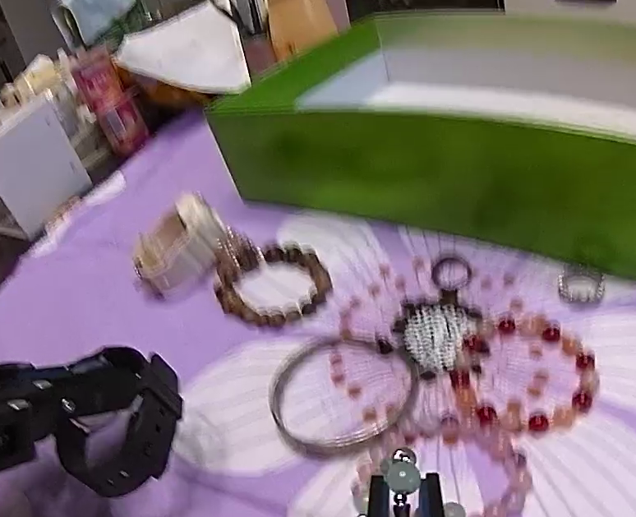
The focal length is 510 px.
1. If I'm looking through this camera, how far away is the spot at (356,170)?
27 centimetres
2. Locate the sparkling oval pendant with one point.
(433,334)
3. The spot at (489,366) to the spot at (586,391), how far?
4 centimetres
